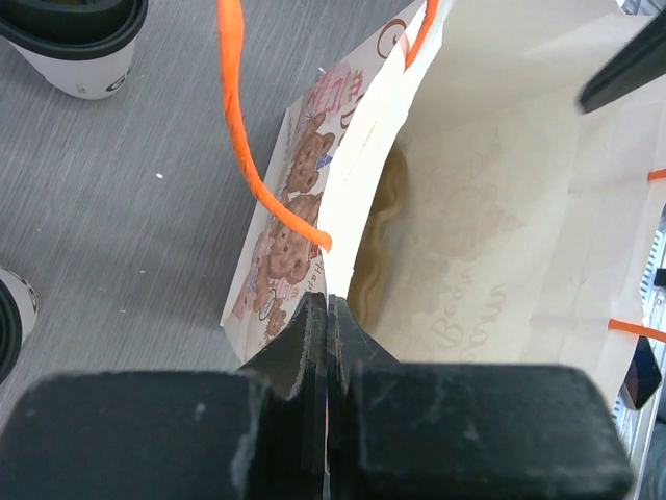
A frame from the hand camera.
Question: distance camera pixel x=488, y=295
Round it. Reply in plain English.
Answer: Close to 25 cm.

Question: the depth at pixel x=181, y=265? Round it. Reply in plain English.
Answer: 35 cm, roughly.

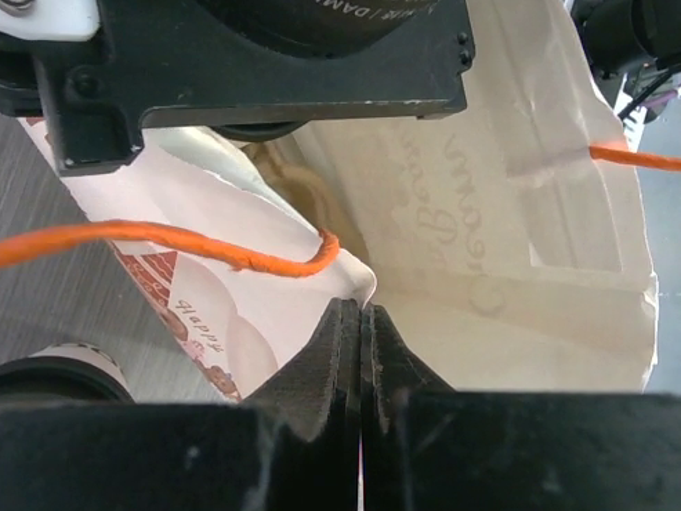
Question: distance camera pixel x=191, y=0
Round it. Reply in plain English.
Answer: Close to 9 cm.

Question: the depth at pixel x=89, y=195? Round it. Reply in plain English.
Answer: 16 cm, roughly.

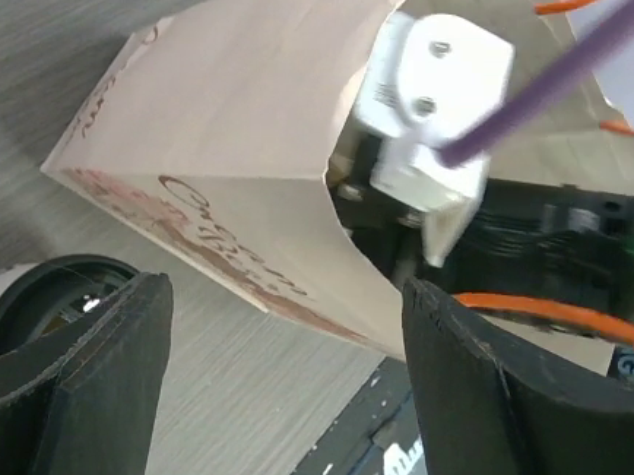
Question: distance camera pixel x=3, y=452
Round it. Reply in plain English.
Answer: Close to 6 cm.

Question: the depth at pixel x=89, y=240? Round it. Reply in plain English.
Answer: 37 cm, roughly.

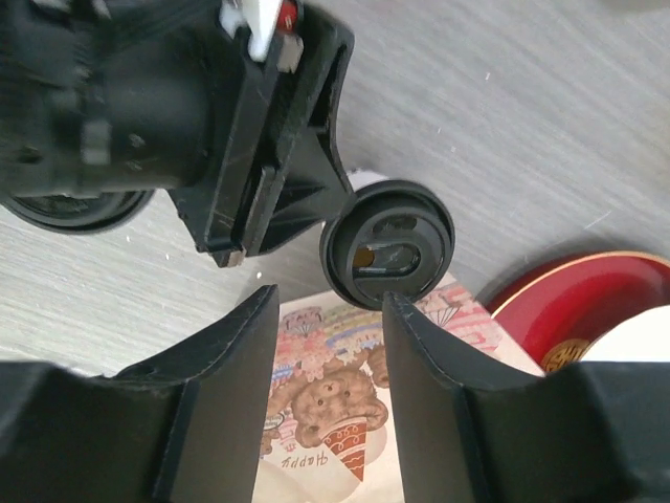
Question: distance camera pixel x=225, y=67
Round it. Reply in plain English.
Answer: Close to 12 cm.

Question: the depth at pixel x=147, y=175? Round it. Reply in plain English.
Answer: 13 cm, roughly.

